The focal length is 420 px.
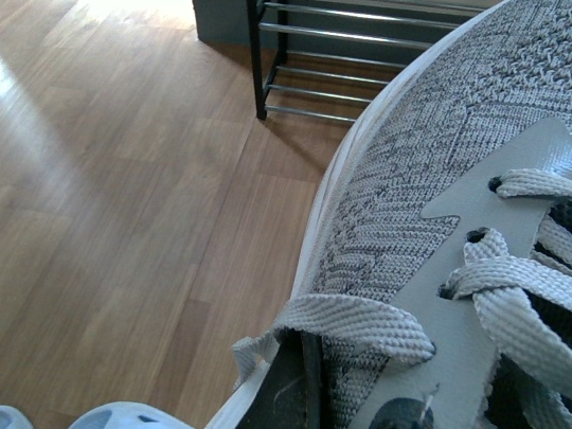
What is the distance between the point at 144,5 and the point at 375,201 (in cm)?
118.8

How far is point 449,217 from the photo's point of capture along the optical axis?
8.3 centimetres

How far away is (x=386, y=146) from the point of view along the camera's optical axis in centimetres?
11.4

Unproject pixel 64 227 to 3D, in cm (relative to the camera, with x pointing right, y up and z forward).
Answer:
(-35.0, -2.0, 66.0)

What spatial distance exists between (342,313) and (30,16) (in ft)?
4.20

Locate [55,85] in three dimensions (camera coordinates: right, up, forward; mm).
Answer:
(-481, 270, 877)

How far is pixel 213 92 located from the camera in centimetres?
86.3

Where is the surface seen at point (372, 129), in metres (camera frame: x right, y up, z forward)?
(0.027, 0.026, 0.131)

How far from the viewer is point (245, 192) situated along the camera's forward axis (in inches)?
27.72

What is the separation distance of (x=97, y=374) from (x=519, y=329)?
22.59 inches

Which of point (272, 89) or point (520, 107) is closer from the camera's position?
point (520, 107)

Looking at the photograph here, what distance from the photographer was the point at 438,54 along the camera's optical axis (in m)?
0.14

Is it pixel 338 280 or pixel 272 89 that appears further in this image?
pixel 272 89

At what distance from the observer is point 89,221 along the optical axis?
66.7cm

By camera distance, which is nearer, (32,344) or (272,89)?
(32,344)

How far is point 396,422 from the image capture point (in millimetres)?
60

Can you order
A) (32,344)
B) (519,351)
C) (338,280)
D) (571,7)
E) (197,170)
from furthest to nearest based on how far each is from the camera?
(197,170), (32,344), (571,7), (338,280), (519,351)

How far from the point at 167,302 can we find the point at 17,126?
50.0 cm

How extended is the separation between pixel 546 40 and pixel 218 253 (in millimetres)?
558

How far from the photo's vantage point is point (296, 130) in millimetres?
794

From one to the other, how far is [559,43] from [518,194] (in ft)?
0.19

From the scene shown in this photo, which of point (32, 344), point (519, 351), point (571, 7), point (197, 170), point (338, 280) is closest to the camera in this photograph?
point (519, 351)

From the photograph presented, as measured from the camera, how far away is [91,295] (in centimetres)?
59.3
